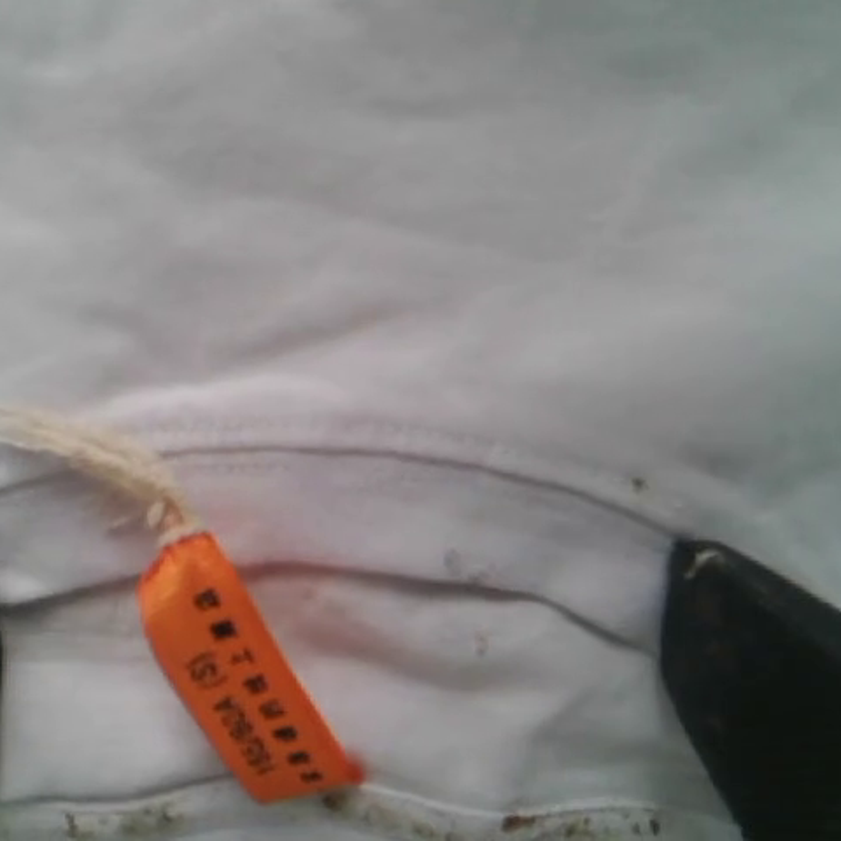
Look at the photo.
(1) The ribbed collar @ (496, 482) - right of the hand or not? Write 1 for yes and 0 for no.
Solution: 1
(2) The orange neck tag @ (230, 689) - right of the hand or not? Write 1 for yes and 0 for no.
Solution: 0
